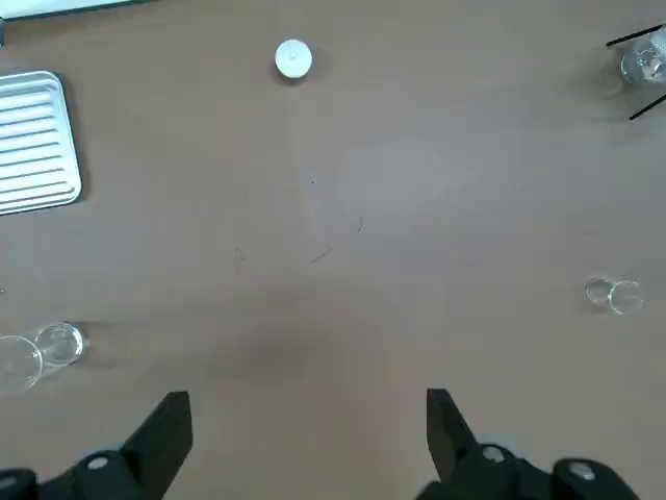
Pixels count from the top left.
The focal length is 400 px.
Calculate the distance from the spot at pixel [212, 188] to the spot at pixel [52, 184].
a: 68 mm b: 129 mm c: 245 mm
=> c
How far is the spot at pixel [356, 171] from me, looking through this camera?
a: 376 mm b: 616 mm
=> b
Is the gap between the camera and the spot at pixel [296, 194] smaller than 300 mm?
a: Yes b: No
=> b
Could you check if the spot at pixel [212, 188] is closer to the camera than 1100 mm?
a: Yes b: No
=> a
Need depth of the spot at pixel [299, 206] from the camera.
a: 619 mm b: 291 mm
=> a
